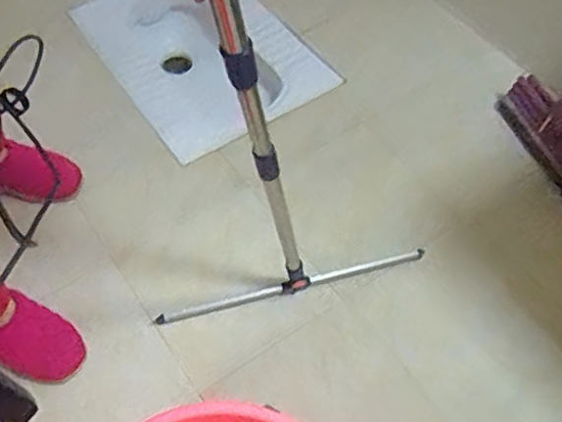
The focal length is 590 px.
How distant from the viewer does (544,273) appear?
3.472 feet

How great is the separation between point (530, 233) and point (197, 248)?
0.612 m

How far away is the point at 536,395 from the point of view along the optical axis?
3.134 ft

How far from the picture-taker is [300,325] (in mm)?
1002

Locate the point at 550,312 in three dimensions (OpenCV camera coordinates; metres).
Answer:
(0.455, 0.173, 1.027)

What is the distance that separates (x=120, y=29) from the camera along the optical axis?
145.6 cm

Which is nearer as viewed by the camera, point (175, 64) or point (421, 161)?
point (421, 161)

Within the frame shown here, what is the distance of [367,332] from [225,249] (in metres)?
0.297

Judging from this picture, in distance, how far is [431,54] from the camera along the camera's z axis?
1.384 meters

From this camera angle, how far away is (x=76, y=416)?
901mm

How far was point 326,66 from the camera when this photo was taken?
1331 millimetres

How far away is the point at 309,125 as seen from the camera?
1263 mm

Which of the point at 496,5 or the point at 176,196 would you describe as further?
the point at 496,5

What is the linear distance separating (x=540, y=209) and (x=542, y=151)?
12.0 cm

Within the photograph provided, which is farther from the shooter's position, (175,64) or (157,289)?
(175,64)

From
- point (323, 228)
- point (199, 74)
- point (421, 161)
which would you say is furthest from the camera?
point (199, 74)

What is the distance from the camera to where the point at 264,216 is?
1.130m

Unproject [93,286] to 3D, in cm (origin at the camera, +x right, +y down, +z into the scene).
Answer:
(-32.1, 12.9, 100.2)

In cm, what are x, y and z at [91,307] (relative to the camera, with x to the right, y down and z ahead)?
(-31.5, 16.1, 97.3)

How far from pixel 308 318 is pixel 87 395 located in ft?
1.237

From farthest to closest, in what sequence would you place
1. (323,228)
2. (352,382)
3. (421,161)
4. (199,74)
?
(199,74), (421,161), (323,228), (352,382)

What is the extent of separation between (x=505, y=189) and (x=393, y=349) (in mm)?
413

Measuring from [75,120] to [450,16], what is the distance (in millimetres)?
886
